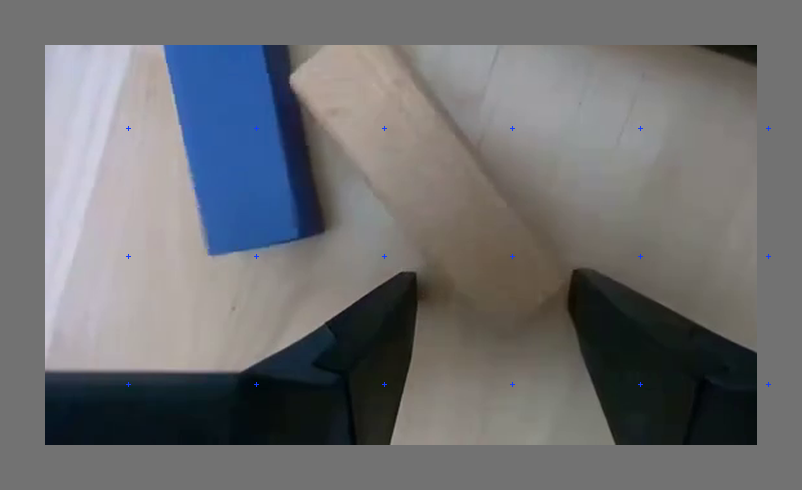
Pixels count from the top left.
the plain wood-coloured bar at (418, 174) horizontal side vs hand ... Left.
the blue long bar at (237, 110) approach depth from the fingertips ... 0.2in.
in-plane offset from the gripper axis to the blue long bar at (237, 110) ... Left 2.5in, then up 1.8in.
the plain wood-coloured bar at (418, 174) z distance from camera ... 3.9in.
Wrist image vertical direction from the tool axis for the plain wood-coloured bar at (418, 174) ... Up.
